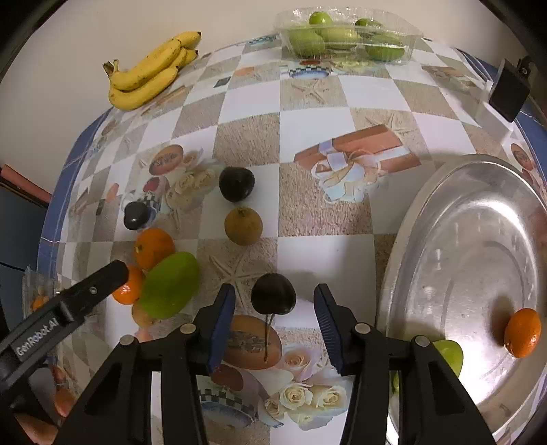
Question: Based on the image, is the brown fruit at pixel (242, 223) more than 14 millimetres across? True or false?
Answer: True.

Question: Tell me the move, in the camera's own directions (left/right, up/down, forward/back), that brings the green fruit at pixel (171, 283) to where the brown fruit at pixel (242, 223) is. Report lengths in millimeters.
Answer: 49 to the right / 40 up / 4 forward

